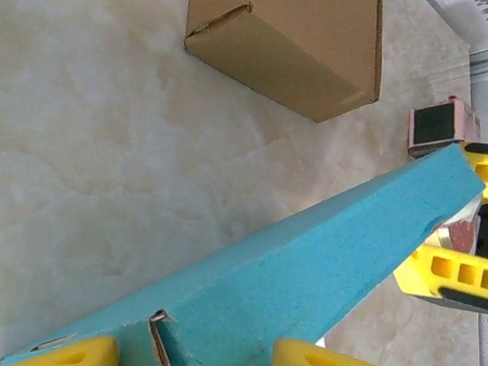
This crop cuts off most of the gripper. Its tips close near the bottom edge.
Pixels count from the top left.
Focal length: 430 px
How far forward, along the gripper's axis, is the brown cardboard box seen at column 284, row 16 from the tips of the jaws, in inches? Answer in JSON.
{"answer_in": 7.8}
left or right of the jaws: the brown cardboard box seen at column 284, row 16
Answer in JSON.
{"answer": "right"}
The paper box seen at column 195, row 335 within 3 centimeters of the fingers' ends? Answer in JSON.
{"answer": true}
